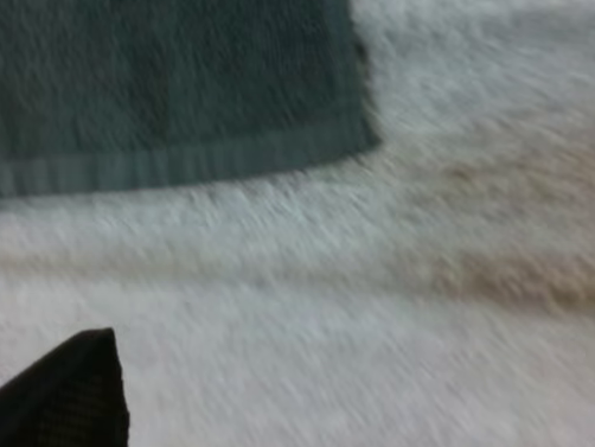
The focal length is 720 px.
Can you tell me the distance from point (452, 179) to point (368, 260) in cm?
3.4

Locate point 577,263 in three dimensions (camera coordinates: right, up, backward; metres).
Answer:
(0.070, -0.010, -0.179)

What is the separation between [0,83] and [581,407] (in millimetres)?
227

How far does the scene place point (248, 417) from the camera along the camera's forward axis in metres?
0.234

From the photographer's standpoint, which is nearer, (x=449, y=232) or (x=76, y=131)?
(x=449, y=232)

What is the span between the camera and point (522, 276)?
0.187m

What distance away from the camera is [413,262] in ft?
0.654

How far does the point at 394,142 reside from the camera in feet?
0.651

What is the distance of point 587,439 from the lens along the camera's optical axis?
0.186m

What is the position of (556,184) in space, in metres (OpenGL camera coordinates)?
(0.065, 0.010, -0.178)

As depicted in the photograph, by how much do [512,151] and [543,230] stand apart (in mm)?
22

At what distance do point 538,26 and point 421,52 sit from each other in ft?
0.101

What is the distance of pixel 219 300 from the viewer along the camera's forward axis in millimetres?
234

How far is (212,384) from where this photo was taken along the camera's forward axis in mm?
239

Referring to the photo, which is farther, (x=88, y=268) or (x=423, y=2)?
(x=88, y=268)

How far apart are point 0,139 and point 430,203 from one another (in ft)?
0.567

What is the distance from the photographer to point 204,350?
239 millimetres

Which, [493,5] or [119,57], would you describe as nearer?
[493,5]

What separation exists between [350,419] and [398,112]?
9.2 cm

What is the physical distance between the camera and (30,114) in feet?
0.888

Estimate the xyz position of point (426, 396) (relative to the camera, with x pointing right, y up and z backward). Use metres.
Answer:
(0.036, -0.049, -0.204)
